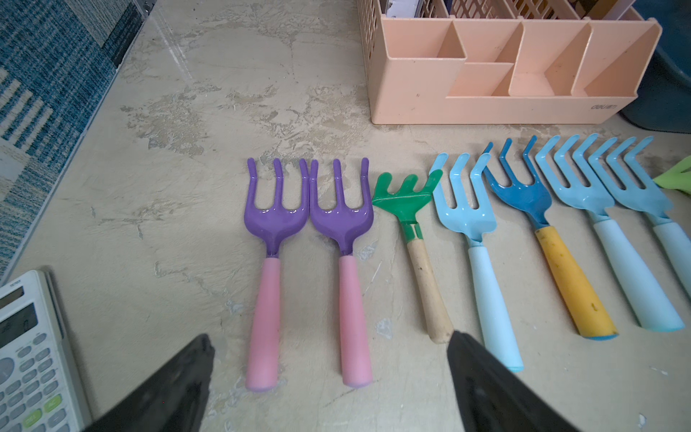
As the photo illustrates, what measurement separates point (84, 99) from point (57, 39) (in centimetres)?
7.5

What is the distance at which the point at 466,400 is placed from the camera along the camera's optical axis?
0.09 meters

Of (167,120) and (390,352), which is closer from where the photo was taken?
(390,352)

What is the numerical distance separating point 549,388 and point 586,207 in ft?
0.63

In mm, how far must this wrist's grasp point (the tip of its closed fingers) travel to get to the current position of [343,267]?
141

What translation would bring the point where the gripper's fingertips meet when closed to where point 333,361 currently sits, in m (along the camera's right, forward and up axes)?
(-0.002, 0.123, -0.077)

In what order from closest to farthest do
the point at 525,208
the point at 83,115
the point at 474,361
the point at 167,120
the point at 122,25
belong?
1. the point at 474,361
2. the point at 525,208
3. the point at 167,120
4. the point at 83,115
5. the point at 122,25

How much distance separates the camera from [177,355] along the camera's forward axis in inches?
3.17

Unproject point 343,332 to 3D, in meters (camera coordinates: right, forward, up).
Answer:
(0.006, 0.212, -0.100)

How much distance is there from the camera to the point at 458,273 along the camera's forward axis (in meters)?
0.25

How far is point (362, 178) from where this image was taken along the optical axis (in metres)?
0.29

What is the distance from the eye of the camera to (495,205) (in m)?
0.29

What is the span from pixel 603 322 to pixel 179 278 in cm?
39.9

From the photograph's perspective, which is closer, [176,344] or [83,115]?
[176,344]

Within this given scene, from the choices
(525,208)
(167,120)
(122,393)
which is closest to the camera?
(122,393)

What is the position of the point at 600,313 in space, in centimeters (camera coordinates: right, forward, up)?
(23.9, 21.8, -8.7)

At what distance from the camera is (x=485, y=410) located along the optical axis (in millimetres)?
80

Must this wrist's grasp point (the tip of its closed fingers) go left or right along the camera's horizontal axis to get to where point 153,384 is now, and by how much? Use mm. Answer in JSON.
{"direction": "left", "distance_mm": 52}

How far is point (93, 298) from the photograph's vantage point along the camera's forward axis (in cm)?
23.6

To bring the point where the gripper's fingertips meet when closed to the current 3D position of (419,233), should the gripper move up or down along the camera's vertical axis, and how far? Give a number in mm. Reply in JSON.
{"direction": "up", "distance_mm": 27}

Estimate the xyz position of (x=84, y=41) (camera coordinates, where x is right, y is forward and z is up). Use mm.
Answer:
(-399, 383, 251)

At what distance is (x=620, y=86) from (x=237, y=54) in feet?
1.77

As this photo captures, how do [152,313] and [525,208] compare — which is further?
[525,208]

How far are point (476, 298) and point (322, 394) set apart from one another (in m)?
0.17

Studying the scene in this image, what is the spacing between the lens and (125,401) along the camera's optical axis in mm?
64

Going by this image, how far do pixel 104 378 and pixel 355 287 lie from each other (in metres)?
0.23

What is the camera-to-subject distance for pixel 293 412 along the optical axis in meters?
0.20
